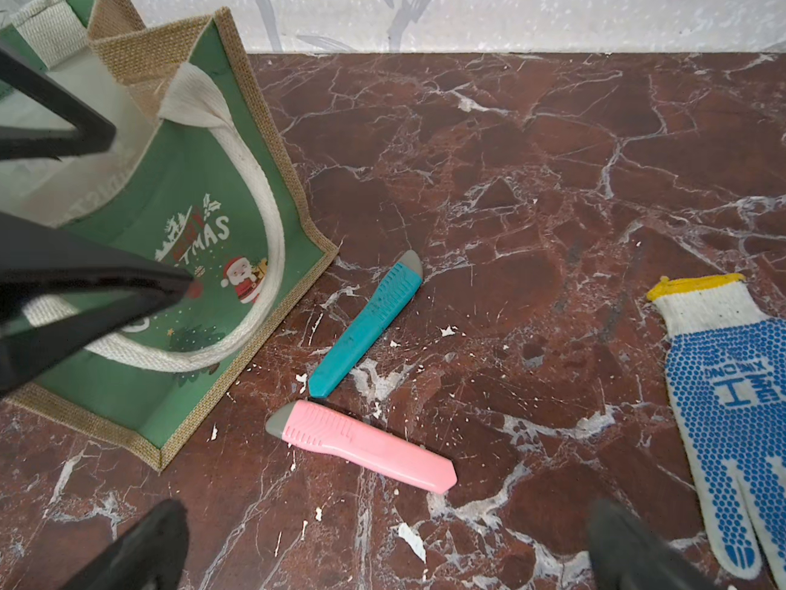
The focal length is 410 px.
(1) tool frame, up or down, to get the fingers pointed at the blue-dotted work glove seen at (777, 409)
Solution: Down.
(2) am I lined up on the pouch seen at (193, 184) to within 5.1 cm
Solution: No.
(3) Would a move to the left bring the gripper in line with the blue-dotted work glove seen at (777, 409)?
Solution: No.
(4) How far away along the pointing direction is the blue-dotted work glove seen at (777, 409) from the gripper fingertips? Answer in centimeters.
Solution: 16.7 cm.
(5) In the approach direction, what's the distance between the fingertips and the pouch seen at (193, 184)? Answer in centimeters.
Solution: 20.1 cm.
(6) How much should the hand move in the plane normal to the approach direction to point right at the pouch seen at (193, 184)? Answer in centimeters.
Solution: 12.5 cm to the left, then 2.4 cm up.
